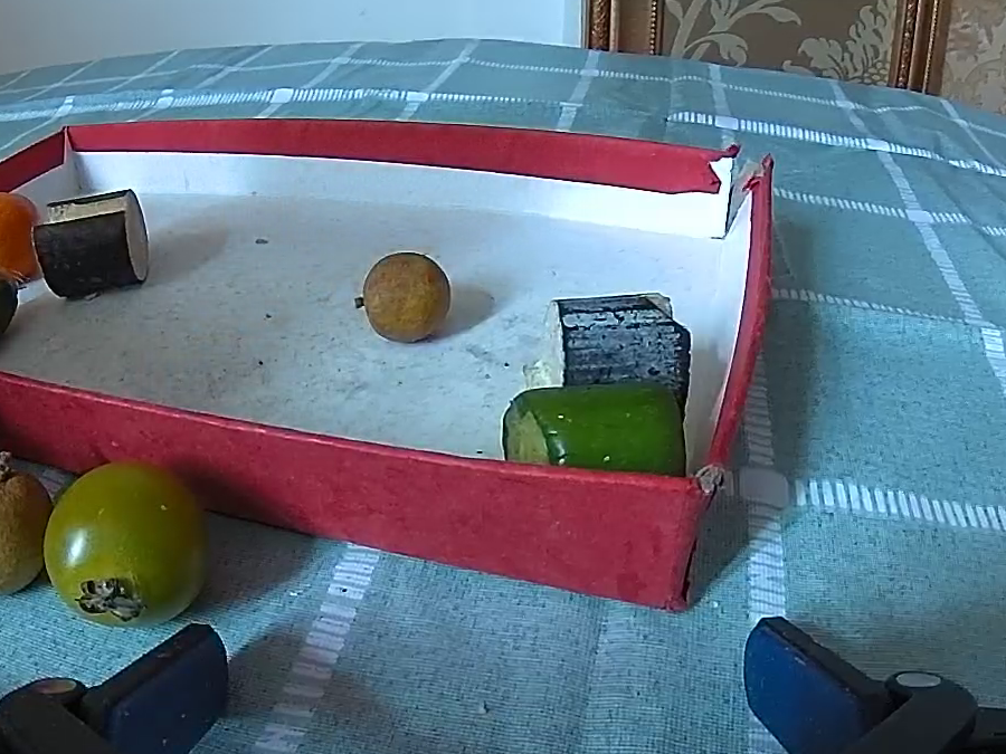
### Of the green round fruit located at (x=125, y=550) and the small brown fruit located at (x=405, y=297), which lies nearer to the camera? Reply in plain English.
Looking at the green round fruit located at (x=125, y=550) and the small brown fruit located at (x=405, y=297), the camera sits closer to the green round fruit.

### Measure the width of the small brown fruit located at (x=405, y=297) from the image. Reply in plain English.
The span of the small brown fruit located at (x=405, y=297) from edge to edge is 25 millimeters.

